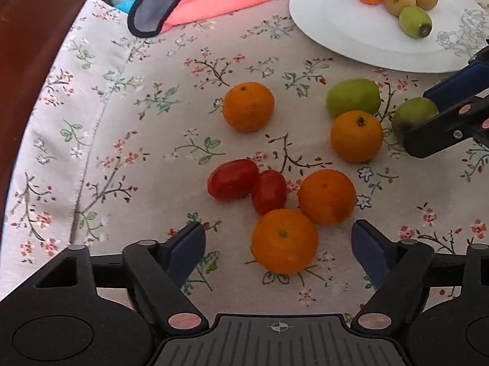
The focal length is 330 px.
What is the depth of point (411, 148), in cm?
17.8
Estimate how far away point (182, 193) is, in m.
0.191
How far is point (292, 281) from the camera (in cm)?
15.6
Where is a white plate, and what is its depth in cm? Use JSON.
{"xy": [327, 10], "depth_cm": 29.1}
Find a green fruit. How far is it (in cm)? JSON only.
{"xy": [351, 94], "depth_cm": 19.8}
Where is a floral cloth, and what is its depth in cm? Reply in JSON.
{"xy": [127, 135], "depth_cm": 22.5}
